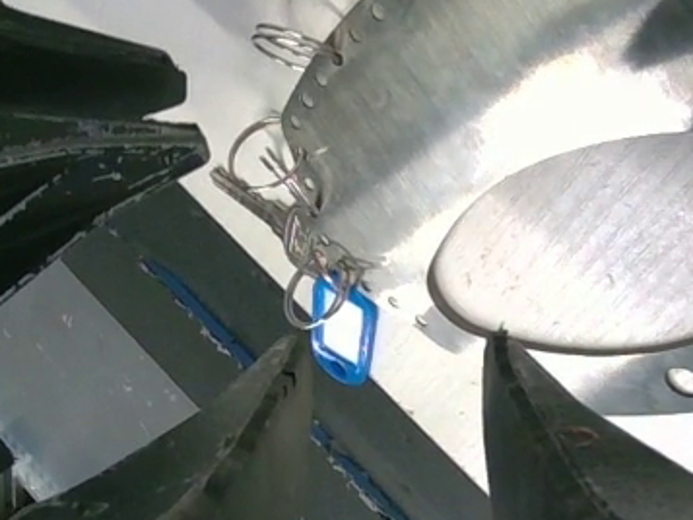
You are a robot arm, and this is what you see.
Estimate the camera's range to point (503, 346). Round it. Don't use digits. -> Thirteen centimetres
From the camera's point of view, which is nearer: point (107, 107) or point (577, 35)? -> Point (577, 35)
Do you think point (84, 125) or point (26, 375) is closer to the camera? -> Point (84, 125)
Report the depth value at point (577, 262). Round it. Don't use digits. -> Nineteen centimetres
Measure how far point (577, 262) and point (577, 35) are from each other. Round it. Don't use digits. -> Five centimetres
